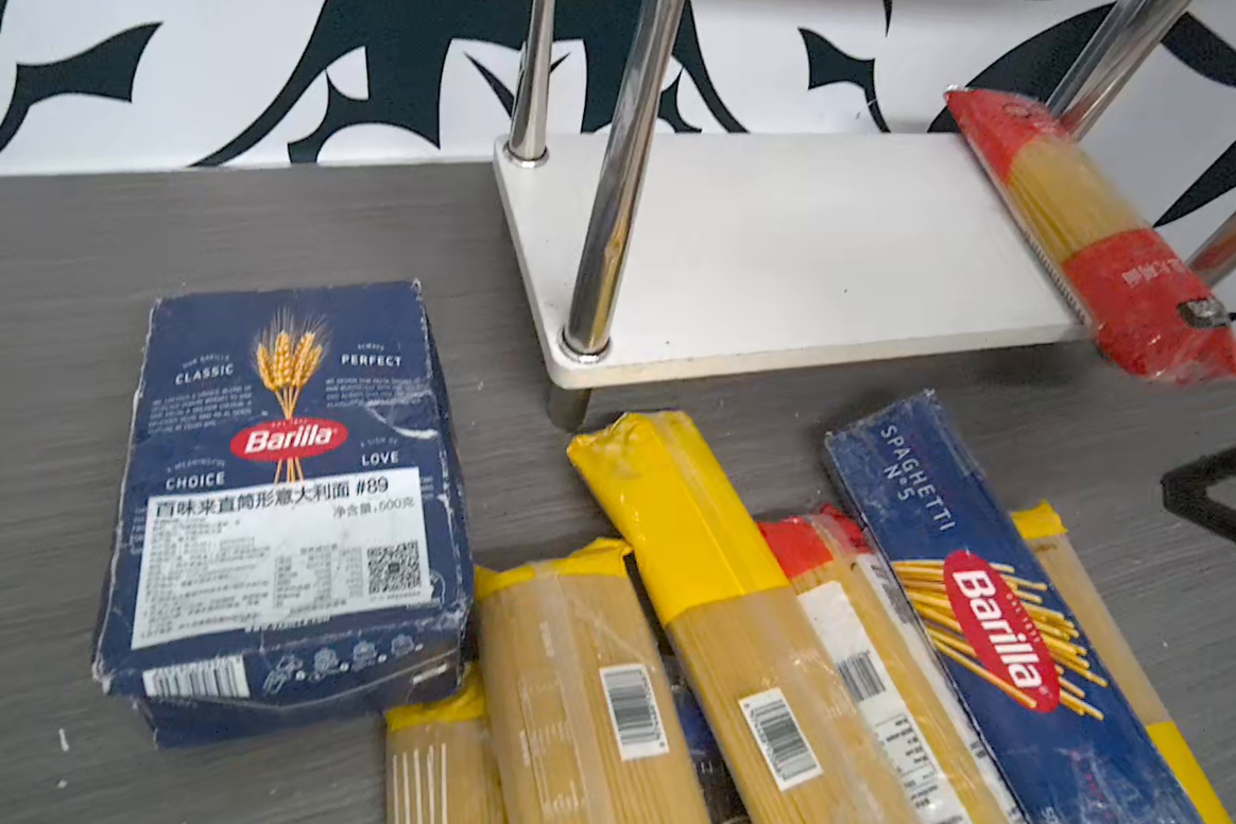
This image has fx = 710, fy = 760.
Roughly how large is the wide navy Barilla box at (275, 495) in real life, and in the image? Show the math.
True size ≈ 20.6 cm
Edge pixels: (263, 291), (289, 726)
Size in pixels = √((289 − 263)² + (726 − 291)²) = 436 px
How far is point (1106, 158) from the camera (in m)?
0.735
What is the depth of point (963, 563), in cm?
38.8
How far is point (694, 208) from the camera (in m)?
0.477
